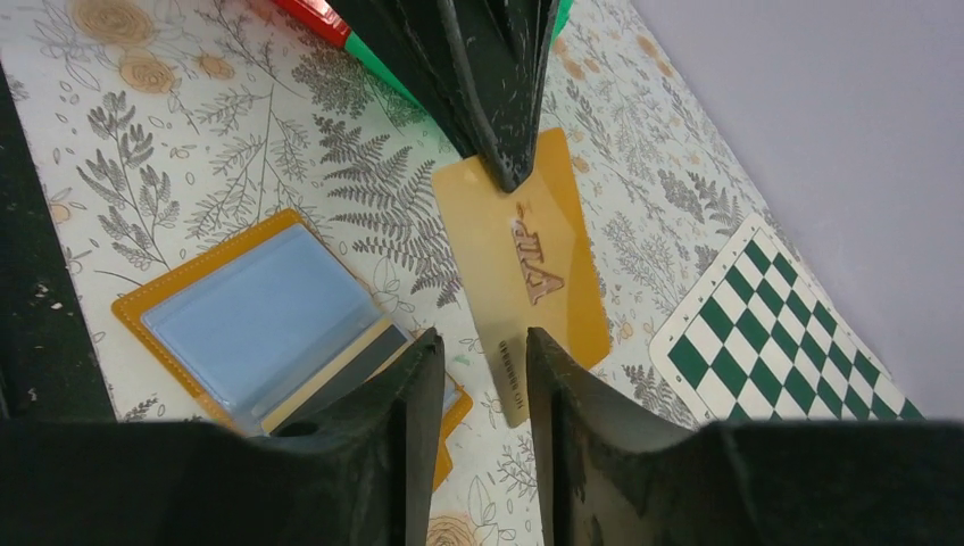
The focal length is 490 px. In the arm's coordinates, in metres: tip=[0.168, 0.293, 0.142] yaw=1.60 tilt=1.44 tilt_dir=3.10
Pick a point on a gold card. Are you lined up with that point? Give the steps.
Gold card: pixel (535, 261)
Spot straight below the gripper: (484, 339)
Offset right in the picture ≈ 0.011 m
Offset up in the picture ≈ 0.024 m
Picture right, in the arm's axes = (cos(yaw), sin(yaw)) = (cos(1.60), sin(1.60)) = (-0.029, 1.000)
Picture up, in the arm's axes = (-sin(yaw), cos(yaw)) = (-1.000, -0.029)
Move = offset right × picture right + offset up × picture up = 0.011 × (-0.029, 1.000) + 0.024 × (-1.000, -0.029) = (-0.024, 0.010) m
Goal = tip + move = (0.168, 0.293) + (-0.024, 0.010) = (0.144, 0.303) m
Length of the move = √((-0.024)² + 0.010²) = 0.026 m
Lined up (within 0.02 m)? 0.026 ≥ 0.02, so no
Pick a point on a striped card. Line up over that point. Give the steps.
Striped card: pixel (337, 382)
Spot straight below the gripper: (484, 339)
Offset right in the picture ≈ -0.017 m
Offset up in the picture ≈ 0.022 m (measured in the arm's xy plane; from this camera angle, the point appears below the landing spot)
Picture right, in the arm's axes = (cos(yaw), sin(yaw)) = (cos(1.60), sin(1.60)) = (-0.029, 1.000)
Picture up, in the arm's axes = (-sin(yaw), cos(yaw)) = (-1.000, -0.029)
Move = offset right × picture right + offset up × picture up = -0.017 × (-0.029, 1.000) + 0.022 × (-1.000, -0.029) = (-0.022, -0.018) m
Goal = tip + move = (0.168, 0.293) + (-0.022, -0.018) = (0.146, 0.275) m
Length of the move = √((-0.022)² + (-0.018)²) = 0.028 m
Already lined up (within 0.02 m)? 0.028 ≥ 0.02, so no
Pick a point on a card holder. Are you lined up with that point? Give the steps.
Card holder: pixel (262, 325)
Spot straight below the gripper: (484, 339)
Offset right in the picture ≈ -0.059 m
Offset up in the picture ≈ 0.045 m
Picture right, in the arm's axes = (cos(yaw), sin(yaw)) = (cos(1.60), sin(1.60)) = (-0.029, 1.000)
Picture up, in the arm's axes = (-sin(yaw), cos(yaw)) = (-1.000, -0.029)
Move = offset right × picture right + offset up × picture up = -0.059 × (-0.029, 1.000) + 0.045 × (-1.000, -0.029) = (-0.043, -0.060) m
Goal = tip + move = (0.168, 0.293) + (-0.043, -0.060) = (0.125, 0.233) m
Length of the move = √((-0.043)² + (-0.060)²) = 0.074 m
Lined up (within 0.02 m)? 0.074 ≥ 0.02, so no
